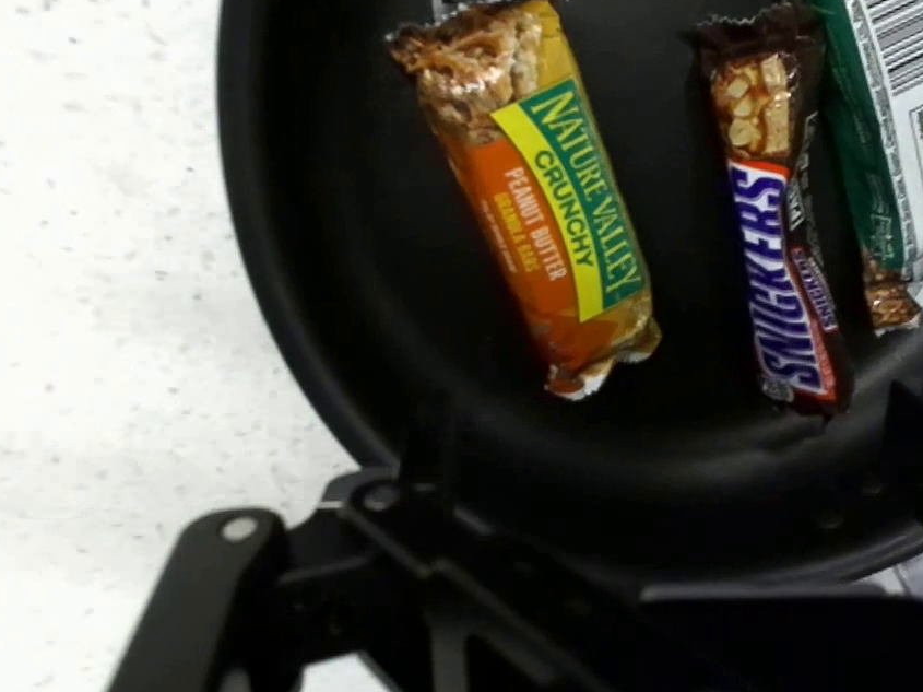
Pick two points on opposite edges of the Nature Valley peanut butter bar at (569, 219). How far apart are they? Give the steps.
True span ≈ 11.9 cm
Edge pixels: (468, 3), (636, 361)
Span in pixels = √((636 − 468)² + (361 − 3)²) = 395 px
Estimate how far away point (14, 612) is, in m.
0.27
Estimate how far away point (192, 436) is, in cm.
26.3
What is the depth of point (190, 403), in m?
0.26
